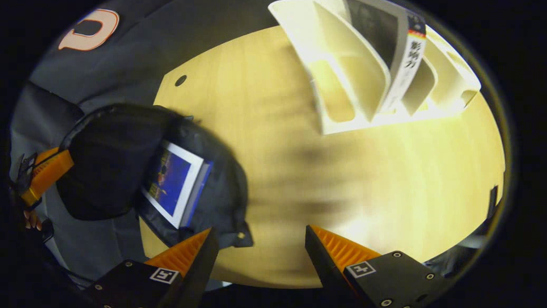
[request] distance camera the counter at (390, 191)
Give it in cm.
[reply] about 21.4 cm
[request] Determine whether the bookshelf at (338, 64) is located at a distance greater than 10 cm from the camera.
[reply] yes
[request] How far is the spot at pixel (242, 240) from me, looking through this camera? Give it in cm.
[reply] about 26.9 cm
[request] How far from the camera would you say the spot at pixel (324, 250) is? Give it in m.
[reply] about 0.096 m
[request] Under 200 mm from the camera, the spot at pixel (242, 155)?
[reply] no
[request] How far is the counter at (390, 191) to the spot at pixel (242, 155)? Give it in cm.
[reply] about 27.3 cm
